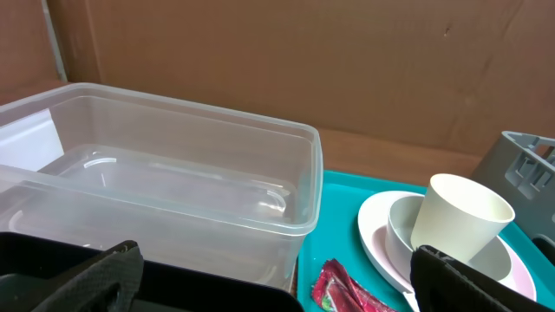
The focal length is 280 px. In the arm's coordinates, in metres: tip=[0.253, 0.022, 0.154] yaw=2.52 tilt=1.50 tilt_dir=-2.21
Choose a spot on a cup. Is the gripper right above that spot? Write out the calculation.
Cup: pixel (460, 217)
Where the gripper would land: below the image
Error right in the image ≈ 0.188 m
Error up in the image ≈ 0.133 m
Image right, in the arm's axes = (cos(yaw), sin(yaw)) = (cos(2.52), sin(2.52)) = (-0.813, 0.582)
Image up, in the arm's axes = (-sin(yaw), cos(yaw)) = (-0.582, -0.813)
Move = error right × image right + error up × image up = 0.188 × (-0.813, 0.582) + 0.133 × (-0.582, -0.813) = (-0.230, 0.001) m
Goal = tip + move = (0.253, 0.022) + (-0.230, 0.001) = (0.023, 0.023) m
Length of the move = √((-0.230)² + 0.001²) = 0.230 m
Lined up (within 0.02 m)? 0.230 ≥ 0.02, so no
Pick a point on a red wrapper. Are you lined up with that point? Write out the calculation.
Red wrapper: pixel (347, 290)
Where the gripper would land: below the image
Error right in the image ≈ 0.095 m
Error up in the image ≈ 0.103 m
Image right, in the arm's axes = (cos(yaw), sin(yaw)) = (cos(2.52), sin(2.52)) = (-0.813, 0.582)
Image up, in the arm's axes = (-sin(yaw), cos(yaw)) = (-0.582, -0.813)
Move = error right × image right + error up × image up = 0.095 × (-0.813, 0.582) + 0.103 × (-0.582, -0.813) = (-0.137, -0.028) m
Goal = tip + move = (0.253, 0.022) + (-0.137, -0.028) = (0.116, -0.006) m
Length of the move = √((-0.137)² + (-0.028)²) = 0.140 m
Lined up (within 0.02 m)? 0.140 ≥ 0.02, so no
